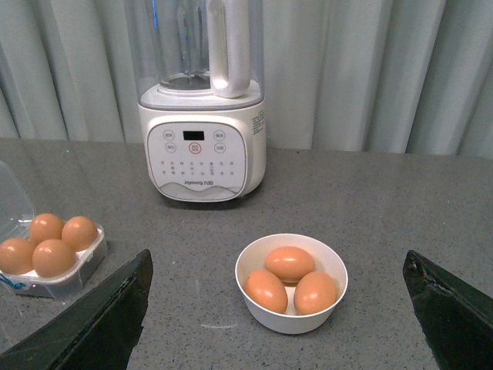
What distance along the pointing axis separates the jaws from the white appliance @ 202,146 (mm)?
337 millimetres

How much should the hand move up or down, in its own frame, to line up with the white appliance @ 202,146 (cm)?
down by 9.9 centimetres

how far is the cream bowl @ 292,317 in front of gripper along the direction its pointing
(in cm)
11.1 centimetres

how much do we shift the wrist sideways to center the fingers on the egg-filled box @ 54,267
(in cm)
left by 22.4 centimetres

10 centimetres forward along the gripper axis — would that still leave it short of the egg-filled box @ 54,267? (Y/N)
Y

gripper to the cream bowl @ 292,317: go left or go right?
right

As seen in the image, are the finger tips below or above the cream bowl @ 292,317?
above

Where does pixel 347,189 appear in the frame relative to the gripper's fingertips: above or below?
above

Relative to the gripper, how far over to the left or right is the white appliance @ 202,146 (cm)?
left by 7.3 centimetres

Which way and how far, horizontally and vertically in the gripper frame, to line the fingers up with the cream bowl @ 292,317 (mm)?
right by 34 millimetres, down by 176 millimetres

